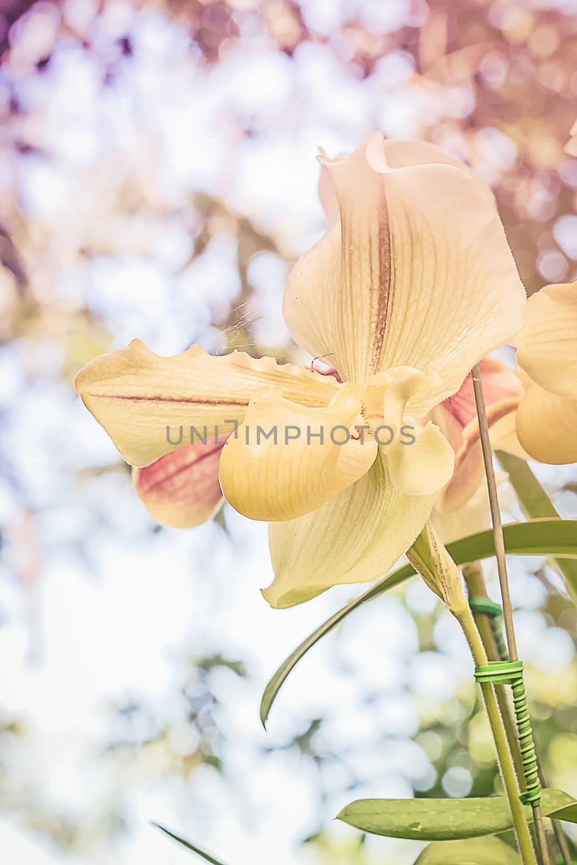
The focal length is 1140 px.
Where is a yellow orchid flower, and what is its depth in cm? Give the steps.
Pixel: (384, 358)
Opposite edges: (239, 510), (477, 178)
Size in pixels = sqrt((477 - 239)^2 + (510 - 178)^2) = 408 px
Physical size: about 9.2 cm
Depth = focal length * physical size / size in pixels = 1140 * 9.2 / 408 = 25.7 cm
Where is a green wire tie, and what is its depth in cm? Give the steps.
Pixel: (522, 720)
Opposite edges: (501, 661), (537, 804)
Size in pixels = sqrt((537 - 501)^2 + (804 - 661)^2) = 147 px
Physical size: about 3.4 cm
Depth = focal length * physical size / size in pixels = 1140 * 3.4 / 147 = 26.4 cm
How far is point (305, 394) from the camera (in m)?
0.271
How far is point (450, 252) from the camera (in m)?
0.248
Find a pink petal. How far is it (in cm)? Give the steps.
Pixel: (183, 484)
Opposite edges: (151, 513), (224, 439)
Size in pixels = sqrt((224 - 151)^2 + (513 - 439)^2) = 104 px
Physical size: about 3.0 cm
Depth = focal length * physical size / size in pixels = 1140 * 3.0 / 104 = 32.9 cm
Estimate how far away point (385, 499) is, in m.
0.262
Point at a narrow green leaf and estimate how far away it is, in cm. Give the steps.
Pixel: (324, 631)
Opposite edges: (260, 702), (409, 565)
Size in pixels = sqrt((409 - 260)^2 + (702 - 565)^2) = 202 px
Physical size: about 5.6 cm
Depth = focal length * physical size / size in pixels = 1140 * 5.6 / 202 = 31.6 cm
